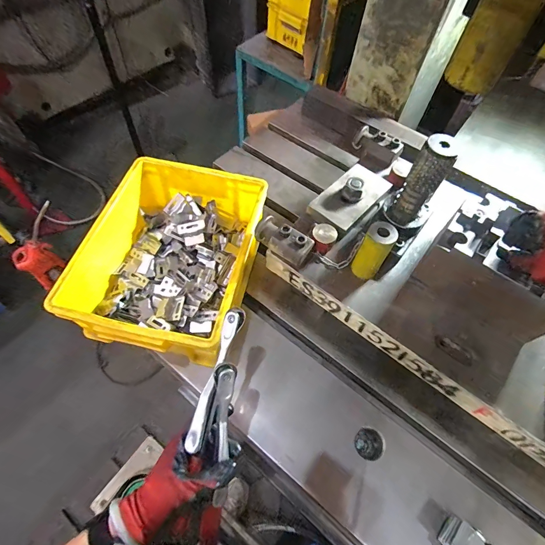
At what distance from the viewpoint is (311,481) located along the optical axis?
19.75 inches

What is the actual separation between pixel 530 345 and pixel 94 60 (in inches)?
106.43

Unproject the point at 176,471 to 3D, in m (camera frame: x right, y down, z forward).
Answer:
(-0.111, 0.230, 0.381)

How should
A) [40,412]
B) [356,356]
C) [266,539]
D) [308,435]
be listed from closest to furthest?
[308,435]
[356,356]
[266,539]
[40,412]

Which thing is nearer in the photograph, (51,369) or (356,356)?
(356,356)

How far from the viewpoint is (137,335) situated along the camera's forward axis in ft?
1.525

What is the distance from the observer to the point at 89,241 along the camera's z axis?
0.536 m

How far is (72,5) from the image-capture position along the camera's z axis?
5.616 feet

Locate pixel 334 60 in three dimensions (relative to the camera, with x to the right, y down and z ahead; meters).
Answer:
(0.209, -0.711, 1.103)

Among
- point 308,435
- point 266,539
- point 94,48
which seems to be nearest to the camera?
point 308,435

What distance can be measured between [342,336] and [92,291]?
454mm

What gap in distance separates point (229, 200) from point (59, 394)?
1423mm

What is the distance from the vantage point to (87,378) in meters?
1.556

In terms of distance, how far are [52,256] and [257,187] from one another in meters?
0.417

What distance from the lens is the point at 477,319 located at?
497mm

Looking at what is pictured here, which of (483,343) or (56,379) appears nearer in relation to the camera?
(483,343)

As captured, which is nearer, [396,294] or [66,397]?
[396,294]

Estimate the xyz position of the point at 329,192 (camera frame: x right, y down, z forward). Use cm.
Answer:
(10.0, -14.0, 57.9)

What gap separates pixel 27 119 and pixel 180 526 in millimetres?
2764

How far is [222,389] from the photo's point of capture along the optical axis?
15.36 inches

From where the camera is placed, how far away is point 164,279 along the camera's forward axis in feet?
1.992

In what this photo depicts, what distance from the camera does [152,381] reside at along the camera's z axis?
1.635 metres

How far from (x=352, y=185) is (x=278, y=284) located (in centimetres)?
22.6
